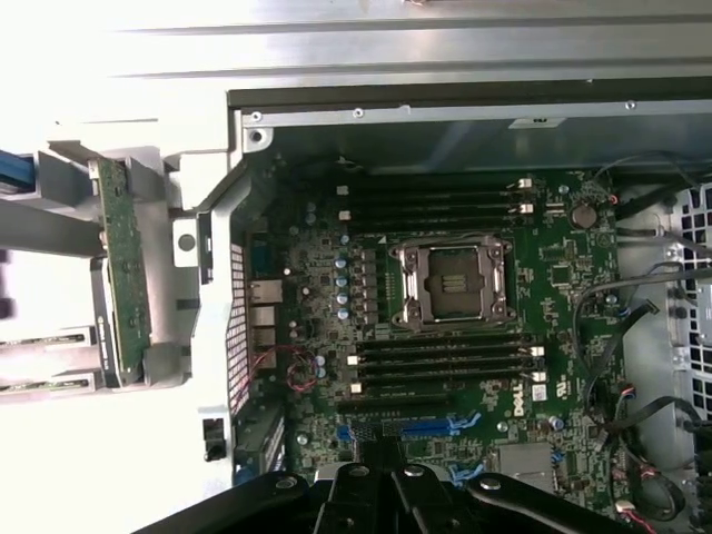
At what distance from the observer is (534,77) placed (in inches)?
15.12

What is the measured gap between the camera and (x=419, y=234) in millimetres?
364

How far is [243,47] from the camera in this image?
38.6 centimetres

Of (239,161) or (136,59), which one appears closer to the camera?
(239,161)

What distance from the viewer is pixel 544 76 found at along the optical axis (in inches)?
15.11

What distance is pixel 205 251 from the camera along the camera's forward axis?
0.23 metres

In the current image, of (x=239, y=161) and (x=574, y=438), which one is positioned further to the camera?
(x=574, y=438)

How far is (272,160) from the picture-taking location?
28.7cm

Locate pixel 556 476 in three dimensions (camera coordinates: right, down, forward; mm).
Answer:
(168, 171, 362)

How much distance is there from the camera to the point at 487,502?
0.309 ft

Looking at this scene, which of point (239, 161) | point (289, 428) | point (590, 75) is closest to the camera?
point (239, 161)

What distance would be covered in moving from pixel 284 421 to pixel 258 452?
0.10 meters

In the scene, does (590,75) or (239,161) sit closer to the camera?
(239,161)

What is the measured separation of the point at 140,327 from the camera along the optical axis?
0.34 metres

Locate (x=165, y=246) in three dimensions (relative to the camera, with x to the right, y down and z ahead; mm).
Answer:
(-163, -22, 374)

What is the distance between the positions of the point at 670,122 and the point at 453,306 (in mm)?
189

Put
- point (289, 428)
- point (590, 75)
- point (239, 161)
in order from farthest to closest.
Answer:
1. point (590, 75)
2. point (289, 428)
3. point (239, 161)

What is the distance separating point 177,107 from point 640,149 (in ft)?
1.02

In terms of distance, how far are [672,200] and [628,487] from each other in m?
0.25

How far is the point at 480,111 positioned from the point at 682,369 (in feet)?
1.06

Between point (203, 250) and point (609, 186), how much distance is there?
1.091 ft

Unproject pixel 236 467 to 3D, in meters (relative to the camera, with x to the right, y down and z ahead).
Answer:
(-0.067, 0.110, 0.245)

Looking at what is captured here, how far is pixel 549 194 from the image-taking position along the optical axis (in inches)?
14.52
